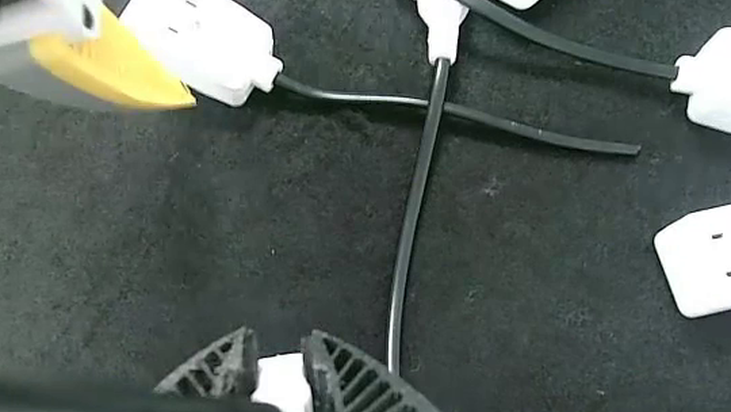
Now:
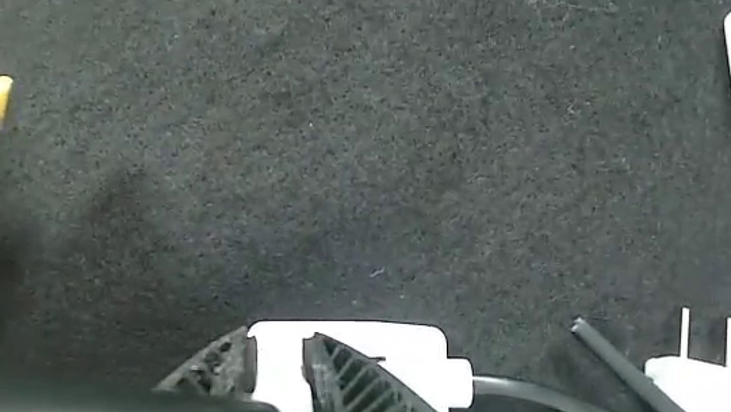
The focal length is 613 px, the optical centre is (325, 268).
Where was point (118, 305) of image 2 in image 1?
[11, 247]
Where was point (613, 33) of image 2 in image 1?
out of view
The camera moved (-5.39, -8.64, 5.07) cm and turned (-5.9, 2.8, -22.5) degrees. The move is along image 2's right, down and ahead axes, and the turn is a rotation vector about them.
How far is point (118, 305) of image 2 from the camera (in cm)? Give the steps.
In image 1: (11, 247)
Lens distortion: small
Corrected for the turn = (11, 247) rotated by (5.9, -2.8, 22.5) degrees = (13, 53)
Shift in y = 53 − 305 = -252 px
Pixels from centre = 53 − 268 = -215 px
Depth = (focal length × move down − pixels from centre × move ahead) / shift = (613 × (-8.64) − (-215) × 5.07) / (-252) = (-5296.32 − (-1090.05)) / (-252) = -4206.27 / (-252) = 16.7 cm
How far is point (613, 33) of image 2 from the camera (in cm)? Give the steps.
In image 1: out of view, so can't triangulate
Depth ≈ 18.5 cm
